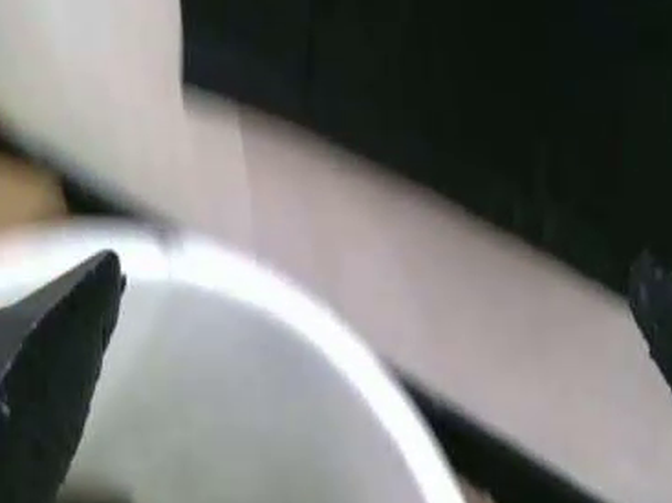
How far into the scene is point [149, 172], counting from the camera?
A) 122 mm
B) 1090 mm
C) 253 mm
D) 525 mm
D
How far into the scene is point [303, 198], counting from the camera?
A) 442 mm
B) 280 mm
A
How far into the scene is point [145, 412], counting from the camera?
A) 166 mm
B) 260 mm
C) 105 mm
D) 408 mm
B
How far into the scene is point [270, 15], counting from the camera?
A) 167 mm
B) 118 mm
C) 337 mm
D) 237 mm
C
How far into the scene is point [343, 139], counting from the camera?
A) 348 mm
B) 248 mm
A
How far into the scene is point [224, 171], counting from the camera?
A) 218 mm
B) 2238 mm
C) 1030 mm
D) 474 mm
D
